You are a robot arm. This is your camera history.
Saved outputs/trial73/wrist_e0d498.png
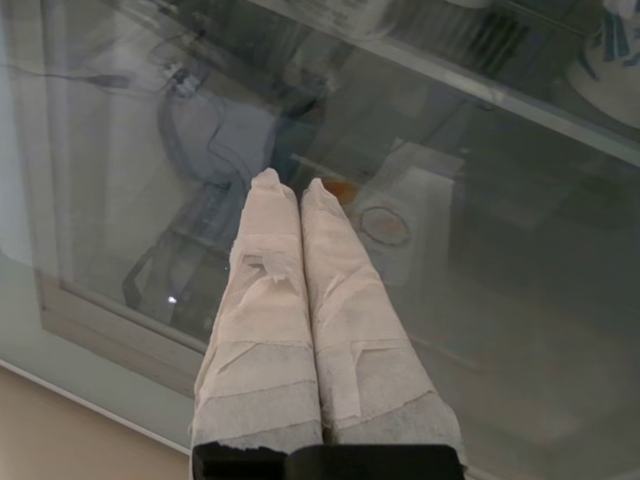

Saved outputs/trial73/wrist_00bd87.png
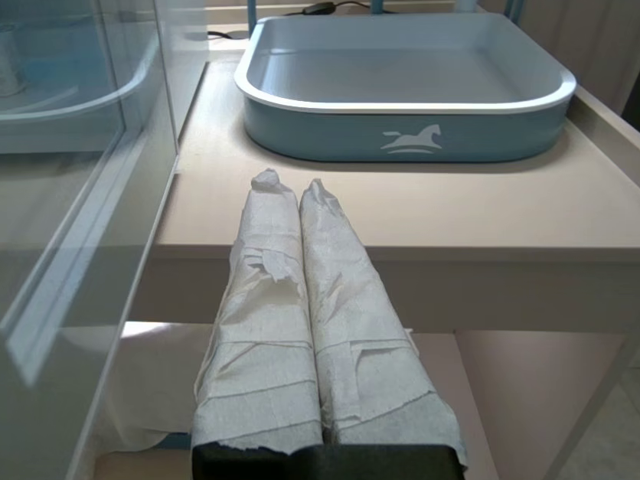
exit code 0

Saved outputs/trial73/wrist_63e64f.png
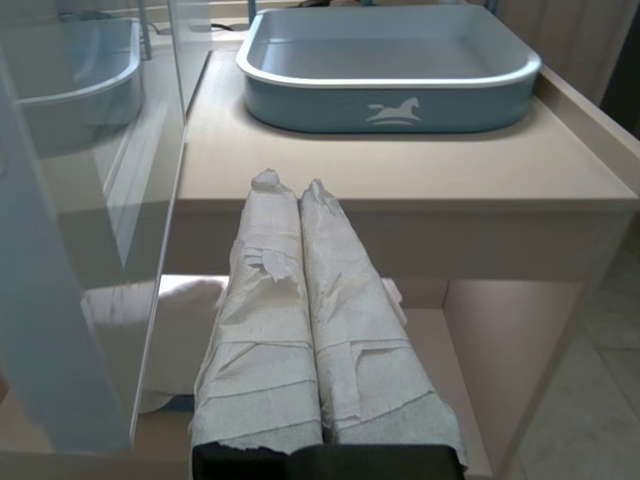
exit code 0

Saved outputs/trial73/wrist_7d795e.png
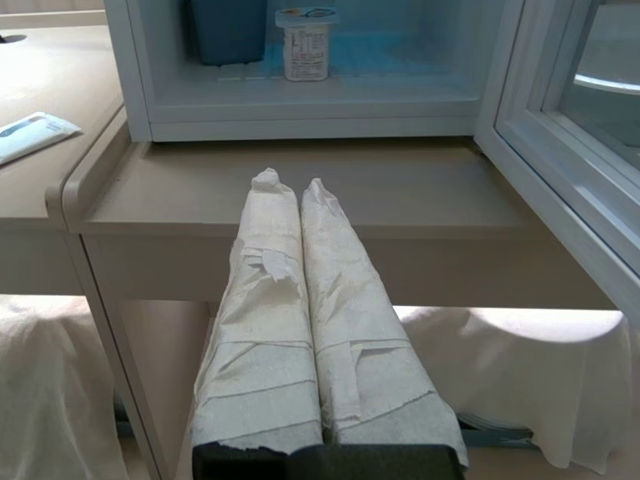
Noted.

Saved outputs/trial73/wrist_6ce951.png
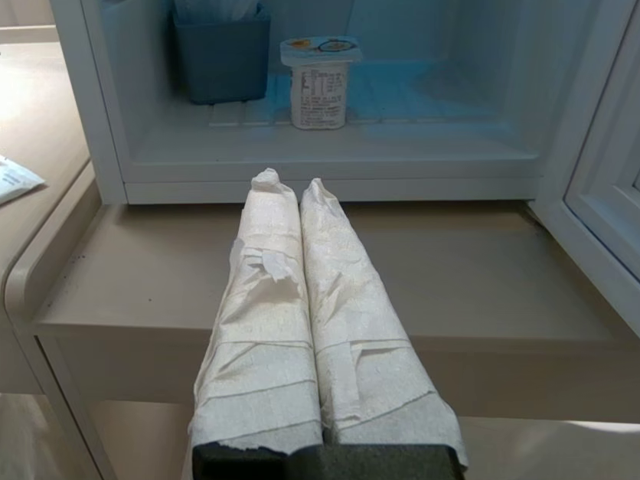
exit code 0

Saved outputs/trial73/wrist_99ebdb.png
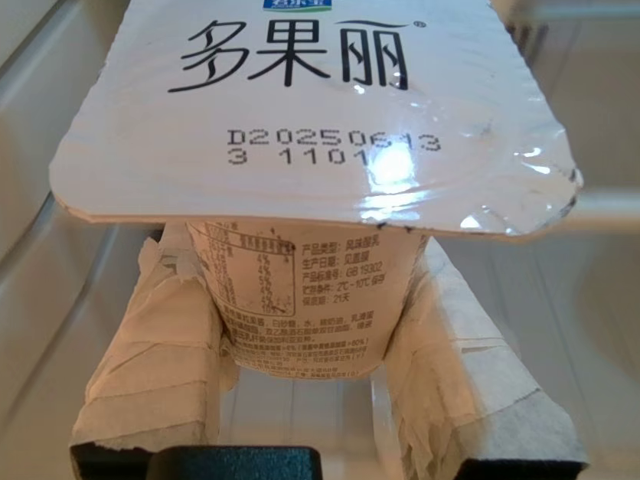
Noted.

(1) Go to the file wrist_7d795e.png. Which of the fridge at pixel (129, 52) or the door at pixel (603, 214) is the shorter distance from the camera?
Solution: The door
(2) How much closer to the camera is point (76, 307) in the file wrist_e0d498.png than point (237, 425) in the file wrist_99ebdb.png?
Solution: 2.2 inches
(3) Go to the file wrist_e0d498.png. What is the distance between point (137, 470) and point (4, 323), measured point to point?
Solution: 4.3 inches
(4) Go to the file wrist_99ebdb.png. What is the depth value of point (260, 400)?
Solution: 10.6 inches
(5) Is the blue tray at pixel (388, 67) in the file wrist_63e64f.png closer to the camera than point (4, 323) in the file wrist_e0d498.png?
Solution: No
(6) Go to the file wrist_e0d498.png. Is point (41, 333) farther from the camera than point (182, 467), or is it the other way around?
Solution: Point (182, 467)
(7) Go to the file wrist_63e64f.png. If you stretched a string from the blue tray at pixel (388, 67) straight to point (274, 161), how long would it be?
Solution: 12.8 inches
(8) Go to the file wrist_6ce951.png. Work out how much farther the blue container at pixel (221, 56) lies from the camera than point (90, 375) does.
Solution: 2.8 inches
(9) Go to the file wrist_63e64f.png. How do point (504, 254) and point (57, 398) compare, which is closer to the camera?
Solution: Point (57, 398)
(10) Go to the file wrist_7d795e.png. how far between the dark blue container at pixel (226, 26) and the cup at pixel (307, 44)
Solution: 4.2 inches
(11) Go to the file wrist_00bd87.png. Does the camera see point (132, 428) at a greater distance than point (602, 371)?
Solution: Yes
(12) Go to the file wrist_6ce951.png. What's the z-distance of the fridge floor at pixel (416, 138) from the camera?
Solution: 16.7 inches
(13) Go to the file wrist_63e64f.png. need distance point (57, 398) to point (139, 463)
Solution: 26.0 inches
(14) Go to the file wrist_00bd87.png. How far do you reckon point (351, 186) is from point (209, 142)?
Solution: 6.6 inches
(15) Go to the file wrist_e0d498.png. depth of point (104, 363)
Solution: 9.0 inches
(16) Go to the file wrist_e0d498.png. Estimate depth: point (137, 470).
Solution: 10.4 inches
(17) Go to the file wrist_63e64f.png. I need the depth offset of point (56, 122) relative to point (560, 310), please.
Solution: -17.9 inches
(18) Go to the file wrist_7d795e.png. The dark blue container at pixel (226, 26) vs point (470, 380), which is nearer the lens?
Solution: The dark blue container at pixel (226, 26)
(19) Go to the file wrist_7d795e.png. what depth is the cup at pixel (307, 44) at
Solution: 19.8 inches
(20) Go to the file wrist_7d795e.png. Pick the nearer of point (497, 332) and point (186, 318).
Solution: Point (497, 332)
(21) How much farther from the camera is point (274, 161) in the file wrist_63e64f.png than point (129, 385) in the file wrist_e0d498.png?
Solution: 10.8 inches
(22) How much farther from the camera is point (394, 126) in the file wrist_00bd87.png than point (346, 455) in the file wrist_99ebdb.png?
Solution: 9.1 inches
